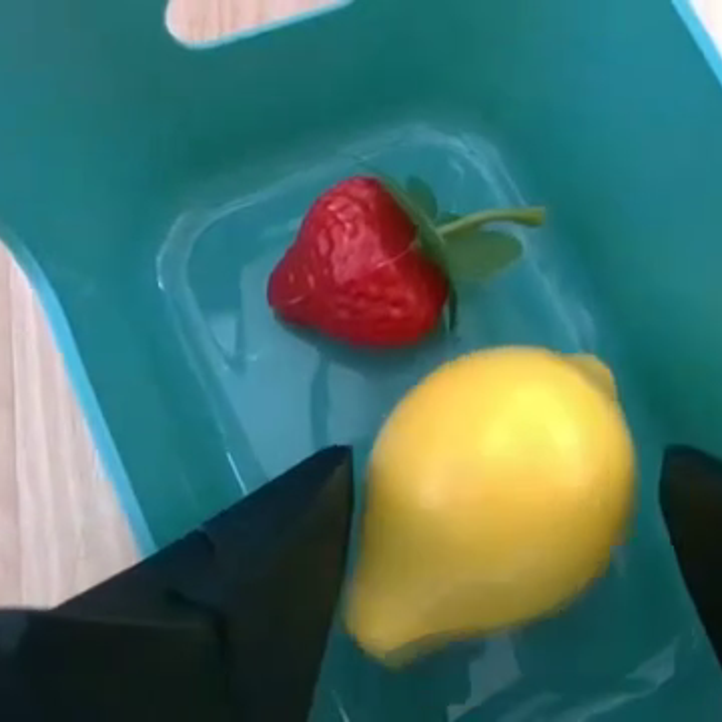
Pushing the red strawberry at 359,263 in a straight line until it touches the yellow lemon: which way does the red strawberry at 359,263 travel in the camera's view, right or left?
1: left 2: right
2
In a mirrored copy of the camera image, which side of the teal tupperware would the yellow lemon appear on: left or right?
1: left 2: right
1
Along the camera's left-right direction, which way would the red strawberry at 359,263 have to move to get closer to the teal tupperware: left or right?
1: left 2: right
1
